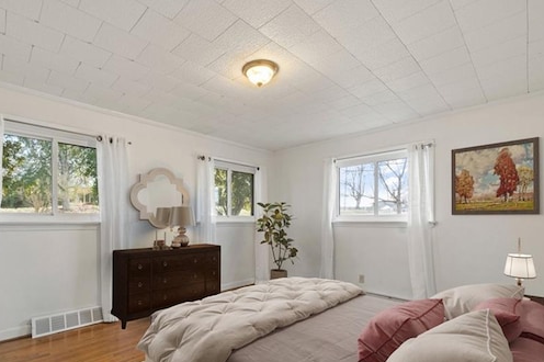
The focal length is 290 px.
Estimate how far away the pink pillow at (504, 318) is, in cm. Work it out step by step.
Edge pixels: (510, 298), (510, 343)
Actual span ≈ 17.9 cm
Span in the image = 343 - 298 = 45 px
Distance from the camera = focal length · actual span / span in the image = 290 · 17.9 / 45 = 115.4 cm
